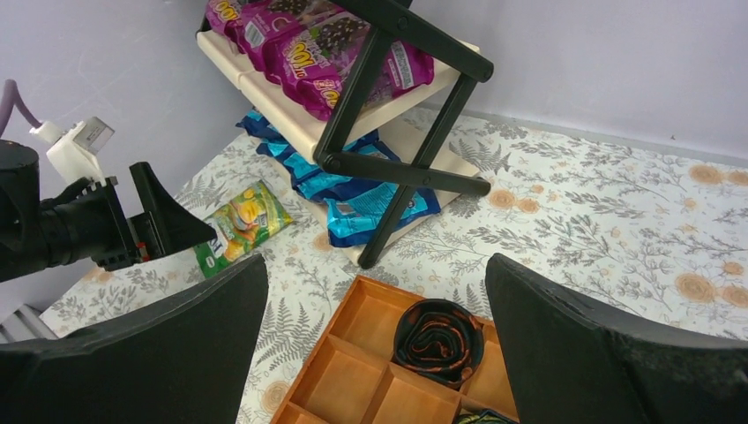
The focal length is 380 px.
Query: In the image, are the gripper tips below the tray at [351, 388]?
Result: no
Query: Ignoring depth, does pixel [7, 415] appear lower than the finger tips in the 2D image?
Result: yes
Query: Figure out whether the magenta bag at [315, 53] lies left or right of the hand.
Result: left
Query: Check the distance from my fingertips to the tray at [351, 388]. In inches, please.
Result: 14.1
